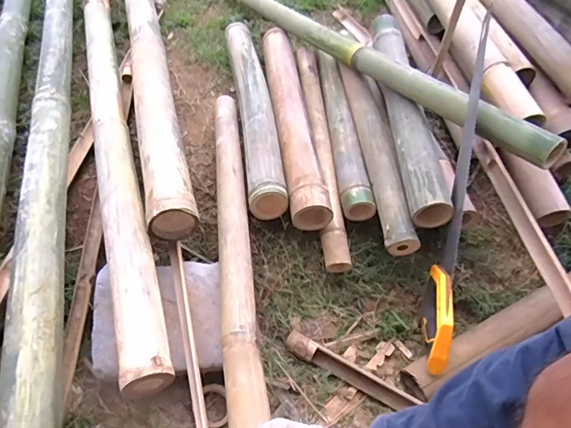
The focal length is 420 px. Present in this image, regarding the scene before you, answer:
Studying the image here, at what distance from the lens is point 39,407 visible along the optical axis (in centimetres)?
44.8

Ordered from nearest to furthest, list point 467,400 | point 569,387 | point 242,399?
point 569,387 → point 467,400 → point 242,399

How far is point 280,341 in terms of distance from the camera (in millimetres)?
735

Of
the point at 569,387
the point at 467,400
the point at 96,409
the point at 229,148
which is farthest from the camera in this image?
the point at 229,148

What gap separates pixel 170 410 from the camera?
0.67m

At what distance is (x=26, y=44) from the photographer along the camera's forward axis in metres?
1.06

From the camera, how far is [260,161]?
77.9 centimetres

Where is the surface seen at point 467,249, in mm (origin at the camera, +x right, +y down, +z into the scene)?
(361, 70, 847)

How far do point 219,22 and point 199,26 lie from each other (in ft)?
0.19

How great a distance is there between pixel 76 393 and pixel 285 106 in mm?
645

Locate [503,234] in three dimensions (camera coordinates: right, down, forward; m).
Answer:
(0.443, 0.041, 0.870)

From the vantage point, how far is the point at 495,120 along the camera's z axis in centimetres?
69.3

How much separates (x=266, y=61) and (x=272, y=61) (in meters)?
0.04

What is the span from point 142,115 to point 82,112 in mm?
241

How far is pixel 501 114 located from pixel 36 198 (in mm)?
742

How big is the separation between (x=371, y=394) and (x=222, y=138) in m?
0.54

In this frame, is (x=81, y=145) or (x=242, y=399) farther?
(x=81, y=145)

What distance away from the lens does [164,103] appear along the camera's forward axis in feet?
2.68

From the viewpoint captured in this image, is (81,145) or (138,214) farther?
(81,145)

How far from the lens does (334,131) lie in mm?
895

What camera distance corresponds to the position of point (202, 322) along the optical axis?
0.67m

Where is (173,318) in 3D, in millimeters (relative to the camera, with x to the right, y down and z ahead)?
(-175, 163, 655)
